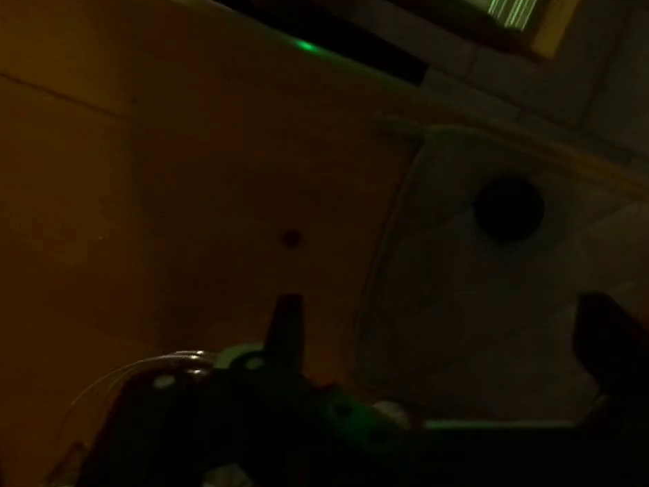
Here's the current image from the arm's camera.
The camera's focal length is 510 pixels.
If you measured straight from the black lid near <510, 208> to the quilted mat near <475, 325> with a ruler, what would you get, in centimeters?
approx 9.4 cm
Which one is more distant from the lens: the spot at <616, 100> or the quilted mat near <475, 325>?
I'd go with the spot at <616, 100>.
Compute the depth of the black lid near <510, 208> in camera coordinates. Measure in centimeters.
Roughly 36.2 cm.
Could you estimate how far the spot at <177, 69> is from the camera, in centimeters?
Around 34.1 cm.
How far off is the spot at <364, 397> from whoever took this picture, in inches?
16.1 in from the camera.
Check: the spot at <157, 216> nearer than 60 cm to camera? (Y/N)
Y
